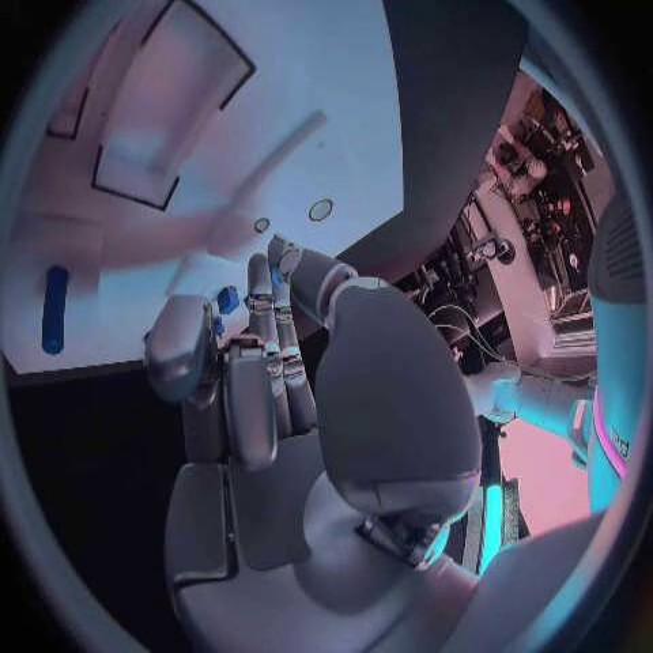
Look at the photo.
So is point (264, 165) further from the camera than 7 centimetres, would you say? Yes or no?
Yes

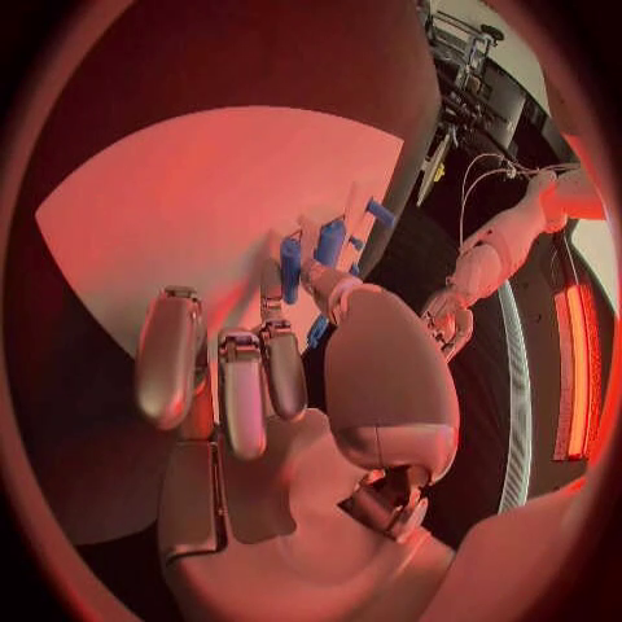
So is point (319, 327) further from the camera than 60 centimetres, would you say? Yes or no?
No

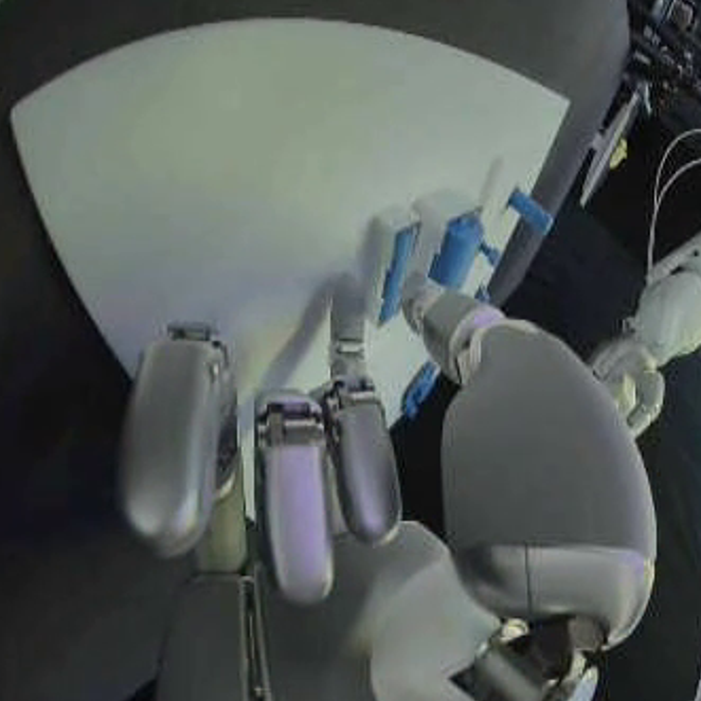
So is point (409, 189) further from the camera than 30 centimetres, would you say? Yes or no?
No

